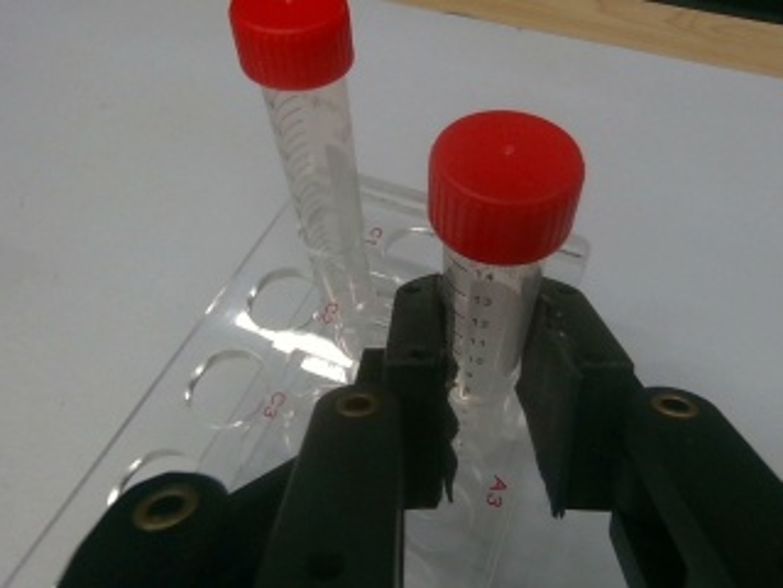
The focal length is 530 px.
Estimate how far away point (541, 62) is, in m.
0.29
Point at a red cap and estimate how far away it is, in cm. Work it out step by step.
Location: (507, 162)
Edge pixels: (429, 187), (581, 187)
Apparent span = 581 - 429 = 152 px
Physical span: about 1.6 cm
Depth = focal length * physical span / apparent span = 530 * 1.6 / 152 = 5.6 cm
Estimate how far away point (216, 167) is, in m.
0.25
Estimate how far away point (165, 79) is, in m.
0.29
